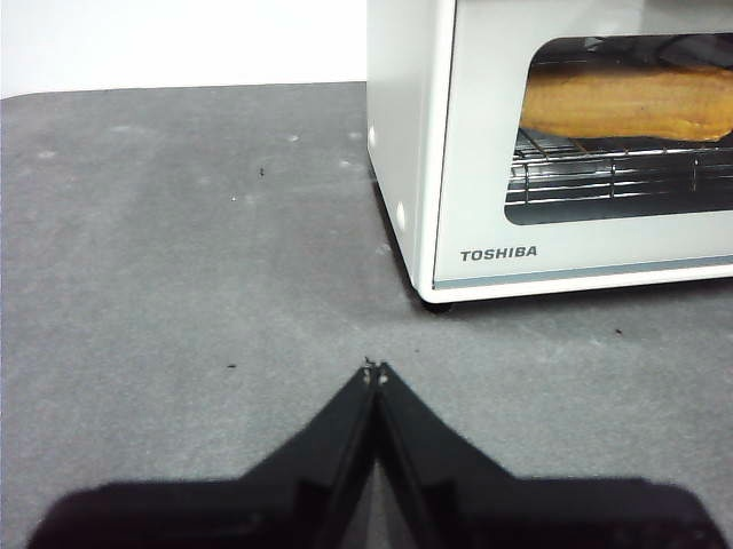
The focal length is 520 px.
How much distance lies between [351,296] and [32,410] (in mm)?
174

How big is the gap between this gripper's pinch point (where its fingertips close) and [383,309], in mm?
190

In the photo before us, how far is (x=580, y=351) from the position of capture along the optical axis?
283 millimetres

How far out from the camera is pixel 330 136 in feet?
1.761

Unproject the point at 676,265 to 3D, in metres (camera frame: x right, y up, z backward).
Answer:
(0.165, 0.005, -0.287)

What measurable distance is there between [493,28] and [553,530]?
0.628 ft

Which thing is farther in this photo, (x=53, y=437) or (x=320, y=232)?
(x=320, y=232)

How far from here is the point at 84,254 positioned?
0.361m

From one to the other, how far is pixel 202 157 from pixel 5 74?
0.354 m

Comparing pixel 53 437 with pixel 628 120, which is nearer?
pixel 53 437

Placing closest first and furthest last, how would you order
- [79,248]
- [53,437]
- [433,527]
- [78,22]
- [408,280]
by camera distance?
[433,527], [53,437], [408,280], [79,248], [78,22]

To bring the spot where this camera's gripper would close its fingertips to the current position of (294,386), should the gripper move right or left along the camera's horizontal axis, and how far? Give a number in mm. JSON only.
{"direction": "left", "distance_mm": 42}

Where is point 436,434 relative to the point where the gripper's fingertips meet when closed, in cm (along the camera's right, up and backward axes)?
(1.0, 0.2, 3.1)

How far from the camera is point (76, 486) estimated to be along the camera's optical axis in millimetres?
221

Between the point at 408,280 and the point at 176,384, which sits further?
the point at 408,280

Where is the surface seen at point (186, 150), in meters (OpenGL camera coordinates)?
(-0.184, 0.122, -0.508)

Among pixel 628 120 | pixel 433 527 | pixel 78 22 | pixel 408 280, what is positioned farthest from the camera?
pixel 78 22

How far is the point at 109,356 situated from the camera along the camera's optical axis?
0.282 meters

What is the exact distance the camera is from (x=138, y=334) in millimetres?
296

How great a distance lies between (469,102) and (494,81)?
0.041 feet

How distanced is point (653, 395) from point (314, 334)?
0.584 feet

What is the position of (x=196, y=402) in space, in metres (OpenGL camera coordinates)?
(-0.088, -0.063, -0.257)

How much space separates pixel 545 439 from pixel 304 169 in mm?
323

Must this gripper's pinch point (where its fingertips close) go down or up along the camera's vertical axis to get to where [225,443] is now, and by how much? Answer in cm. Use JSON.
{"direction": "down", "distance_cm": 4.7}

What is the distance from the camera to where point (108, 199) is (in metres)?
0.426

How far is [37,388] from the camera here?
10.40 inches

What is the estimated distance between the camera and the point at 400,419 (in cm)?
9.7
